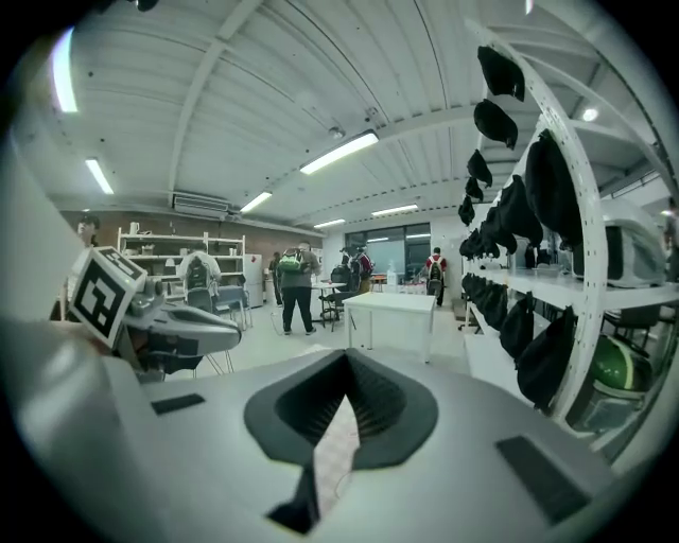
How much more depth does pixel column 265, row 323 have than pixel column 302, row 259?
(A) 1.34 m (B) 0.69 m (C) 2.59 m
B
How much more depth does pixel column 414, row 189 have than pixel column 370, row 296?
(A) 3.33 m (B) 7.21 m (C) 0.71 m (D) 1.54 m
D
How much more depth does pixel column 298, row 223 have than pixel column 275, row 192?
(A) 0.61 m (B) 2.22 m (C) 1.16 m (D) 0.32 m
B
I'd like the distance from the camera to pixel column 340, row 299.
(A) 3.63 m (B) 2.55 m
B
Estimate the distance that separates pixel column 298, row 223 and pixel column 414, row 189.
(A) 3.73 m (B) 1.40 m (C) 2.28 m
A
